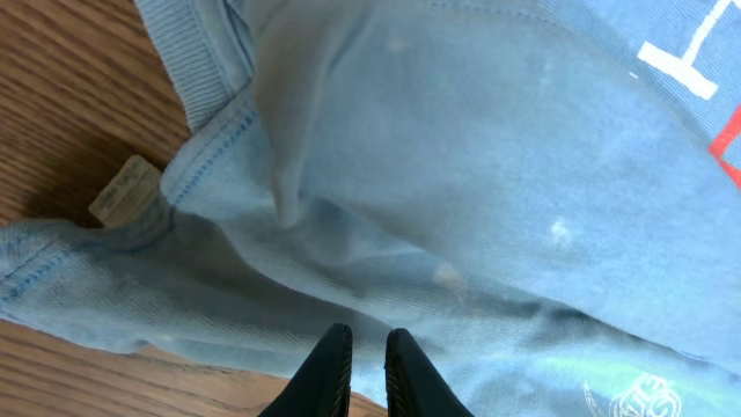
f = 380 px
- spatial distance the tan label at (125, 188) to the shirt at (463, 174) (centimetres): 10.7
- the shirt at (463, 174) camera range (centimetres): 11.9
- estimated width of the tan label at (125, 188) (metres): 0.014
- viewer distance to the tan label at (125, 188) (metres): 0.119
